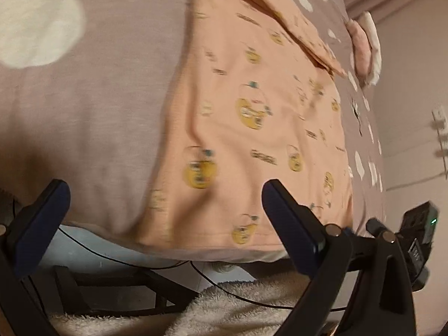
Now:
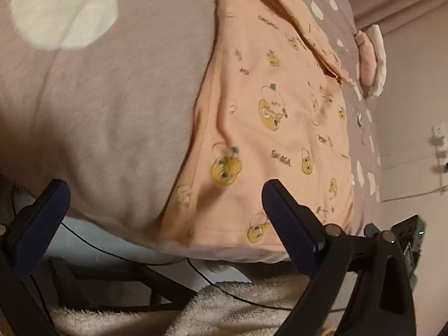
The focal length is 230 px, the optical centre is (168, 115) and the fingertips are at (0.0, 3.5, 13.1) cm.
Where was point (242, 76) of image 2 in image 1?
[217, 76]
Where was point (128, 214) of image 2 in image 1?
[108, 220]
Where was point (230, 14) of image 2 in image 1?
[202, 15]
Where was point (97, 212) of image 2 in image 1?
[81, 219]
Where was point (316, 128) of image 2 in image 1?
[304, 123]
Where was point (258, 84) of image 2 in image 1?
[235, 83]
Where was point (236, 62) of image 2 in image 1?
[209, 63]
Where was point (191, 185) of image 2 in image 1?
[165, 189]
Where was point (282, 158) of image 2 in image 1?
[265, 157]
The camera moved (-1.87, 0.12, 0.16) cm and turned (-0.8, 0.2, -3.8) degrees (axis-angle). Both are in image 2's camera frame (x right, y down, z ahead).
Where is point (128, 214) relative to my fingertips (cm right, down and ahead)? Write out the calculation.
In image 1: (108, 220)
Lens distortion: too large to triangulate
Estimated depth: about 11.9 cm
Right of the camera: about -2.2 cm
Down from the camera: about 5.6 cm
Offset = (right, down, depth) - fingertips = (-2.2, 5.6, 11.9) - (0.0, 3.5, 13.1) = (-2.2, 2.1, -1.2) cm
Between the fingers? maybe
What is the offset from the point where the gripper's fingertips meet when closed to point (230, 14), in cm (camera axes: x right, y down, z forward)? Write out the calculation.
In image 1: (202, 15)
Lens distortion: too large to triangulate
Estimated depth: about 17.8 cm
Right of the camera: about 5.3 cm
Down from the camera: about -8.7 cm
Offset = (right, down, depth) - fingertips = (5.3, -8.7, 17.8) - (0.0, 3.5, 13.1) = (5.3, -12.2, 4.7) cm
Between the fingers? no
